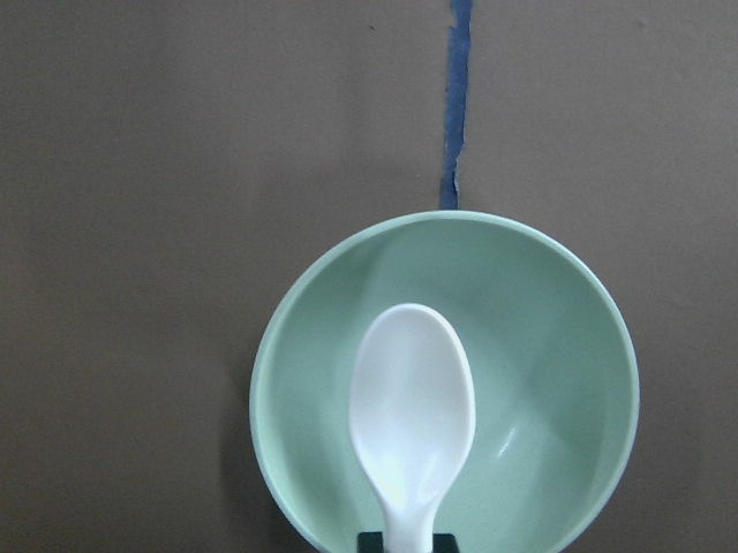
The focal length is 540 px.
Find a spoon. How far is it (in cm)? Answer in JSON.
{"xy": [412, 398], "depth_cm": 16.2}
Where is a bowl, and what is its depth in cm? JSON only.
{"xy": [554, 345], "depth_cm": 21.8}
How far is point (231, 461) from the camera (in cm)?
24.2
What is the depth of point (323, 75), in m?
0.230
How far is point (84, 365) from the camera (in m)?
0.237
